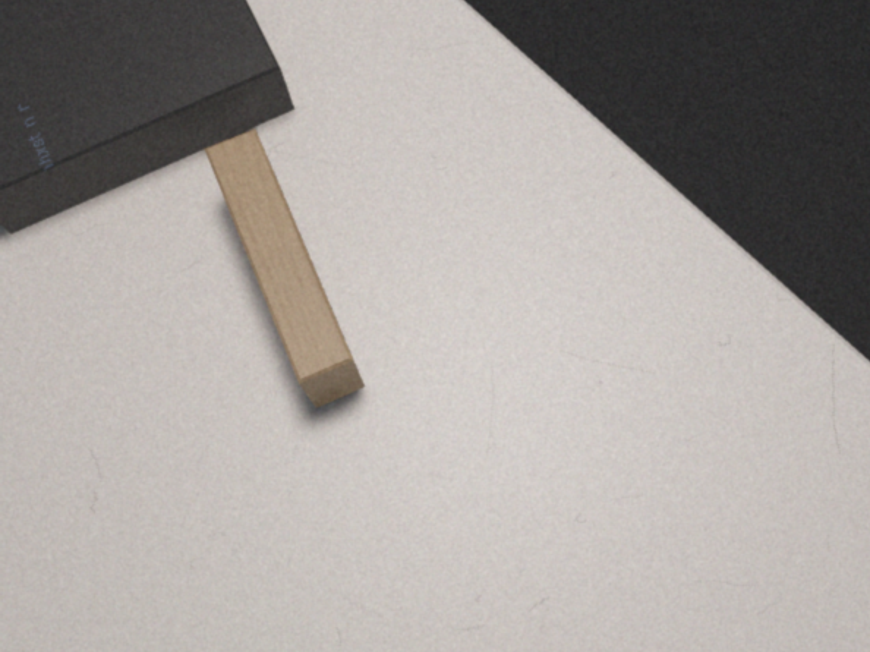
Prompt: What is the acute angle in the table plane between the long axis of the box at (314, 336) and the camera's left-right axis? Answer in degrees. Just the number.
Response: 67

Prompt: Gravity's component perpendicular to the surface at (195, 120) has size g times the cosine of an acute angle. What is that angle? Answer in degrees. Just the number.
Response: 90

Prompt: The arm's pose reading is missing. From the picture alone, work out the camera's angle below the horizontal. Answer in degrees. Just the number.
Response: 74

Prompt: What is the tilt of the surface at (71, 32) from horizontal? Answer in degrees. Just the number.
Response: 0

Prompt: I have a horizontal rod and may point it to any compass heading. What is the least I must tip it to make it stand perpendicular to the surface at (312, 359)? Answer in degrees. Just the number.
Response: 90

